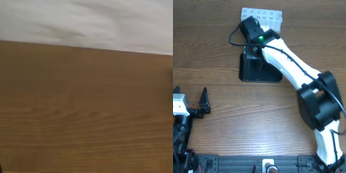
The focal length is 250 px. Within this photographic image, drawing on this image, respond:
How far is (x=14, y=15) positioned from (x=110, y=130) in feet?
1.292

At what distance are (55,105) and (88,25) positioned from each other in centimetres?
26.7

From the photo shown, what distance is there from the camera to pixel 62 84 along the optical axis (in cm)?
48.1

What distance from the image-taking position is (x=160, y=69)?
0.551 metres

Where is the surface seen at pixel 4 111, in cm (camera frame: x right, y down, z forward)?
(-12.3, 3.9, 40.8)

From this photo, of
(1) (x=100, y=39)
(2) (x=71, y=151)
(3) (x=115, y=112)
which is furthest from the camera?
(1) (x=100, y=39)

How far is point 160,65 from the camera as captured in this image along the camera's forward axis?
57.5 centimetres

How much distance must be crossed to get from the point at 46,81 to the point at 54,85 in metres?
0.021

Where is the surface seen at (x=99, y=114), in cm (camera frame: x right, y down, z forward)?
(2.3, 4.6, 40.8)

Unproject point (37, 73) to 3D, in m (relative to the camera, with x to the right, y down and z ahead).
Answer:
(-0.095, -0.027, 0.516)

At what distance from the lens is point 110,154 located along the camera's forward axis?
33.5 cm

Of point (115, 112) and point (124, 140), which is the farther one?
point (115, 112)

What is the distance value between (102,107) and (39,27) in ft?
0.999

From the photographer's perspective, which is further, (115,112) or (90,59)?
(90,59)

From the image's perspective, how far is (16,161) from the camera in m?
0.325

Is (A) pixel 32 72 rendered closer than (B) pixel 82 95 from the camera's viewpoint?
No

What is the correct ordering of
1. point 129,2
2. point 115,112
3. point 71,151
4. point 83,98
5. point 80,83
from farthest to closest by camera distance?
point 129,2
point 80,83
point 83,98
point 115,112
point 71,151

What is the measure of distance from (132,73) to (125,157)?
0.787 ft

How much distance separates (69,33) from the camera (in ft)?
2.064

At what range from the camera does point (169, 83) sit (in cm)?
50.1

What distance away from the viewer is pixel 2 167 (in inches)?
12.45

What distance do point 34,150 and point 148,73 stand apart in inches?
12.02

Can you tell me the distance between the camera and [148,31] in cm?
60.5
